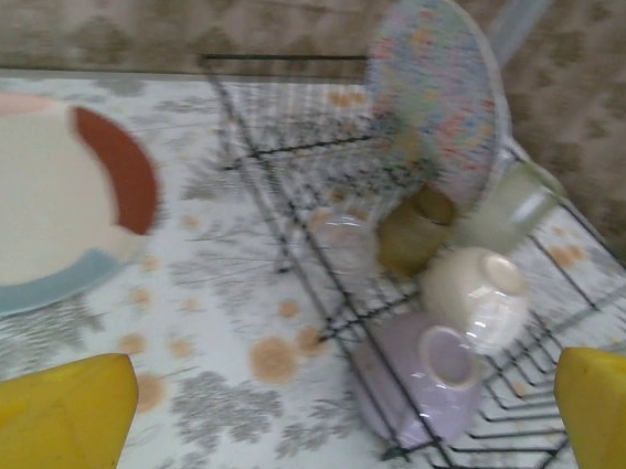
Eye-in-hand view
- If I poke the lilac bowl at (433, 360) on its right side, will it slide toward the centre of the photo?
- Yes
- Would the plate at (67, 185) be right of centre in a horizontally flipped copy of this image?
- Yes
